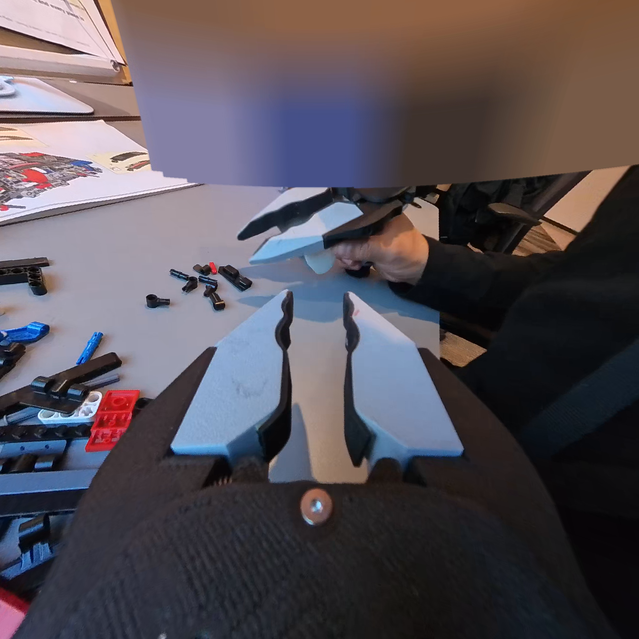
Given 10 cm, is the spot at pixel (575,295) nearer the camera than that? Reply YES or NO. NO.
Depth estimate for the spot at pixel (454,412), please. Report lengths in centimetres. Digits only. 7
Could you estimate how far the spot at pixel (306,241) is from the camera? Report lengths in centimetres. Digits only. 22
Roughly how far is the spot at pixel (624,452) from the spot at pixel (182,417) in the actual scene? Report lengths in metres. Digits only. 0.21
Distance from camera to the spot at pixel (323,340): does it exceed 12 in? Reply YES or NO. NO.
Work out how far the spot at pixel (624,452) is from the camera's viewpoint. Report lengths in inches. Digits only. 5
